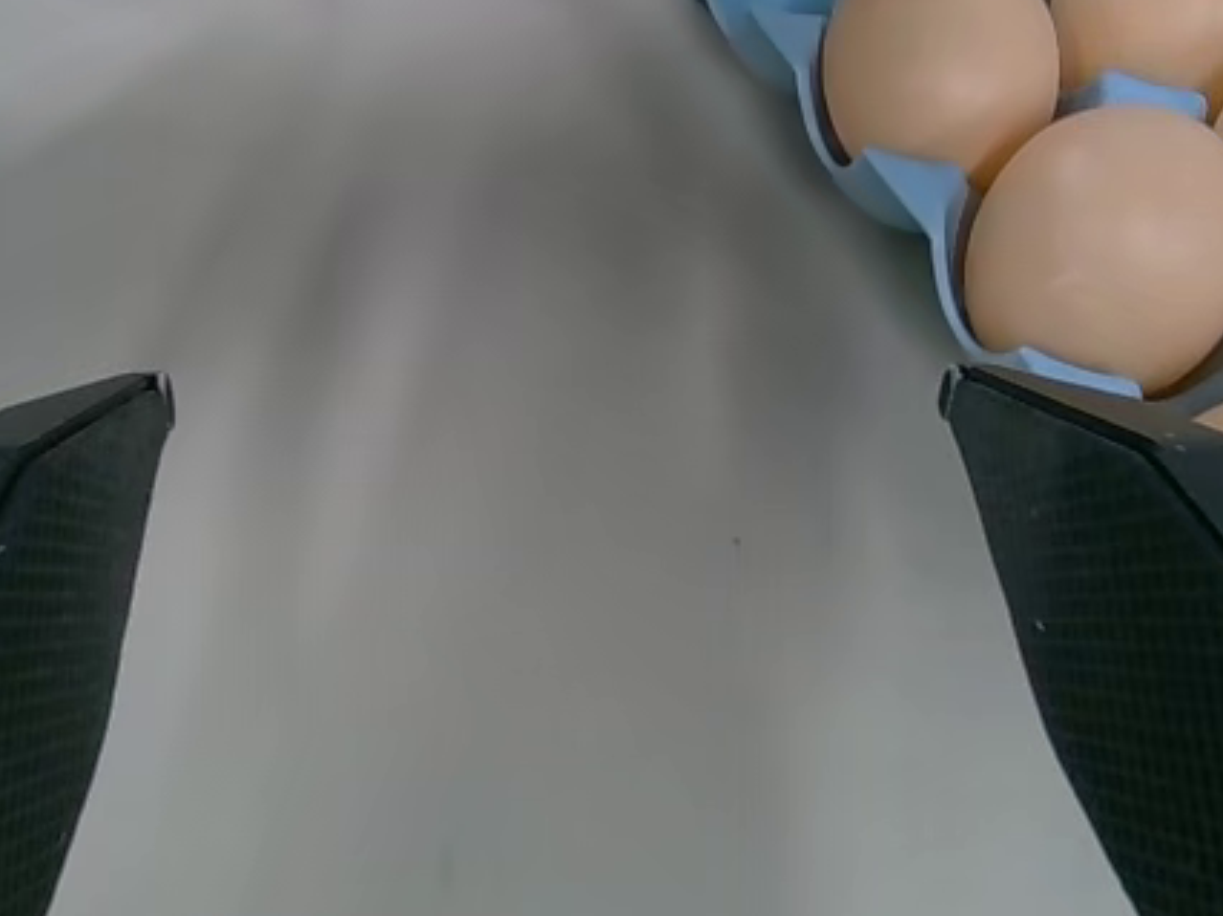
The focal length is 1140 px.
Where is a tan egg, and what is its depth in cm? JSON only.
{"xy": [1112, 242], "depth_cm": 16.7}
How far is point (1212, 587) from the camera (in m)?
0.066
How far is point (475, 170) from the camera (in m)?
0.249
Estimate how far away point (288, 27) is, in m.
0.285
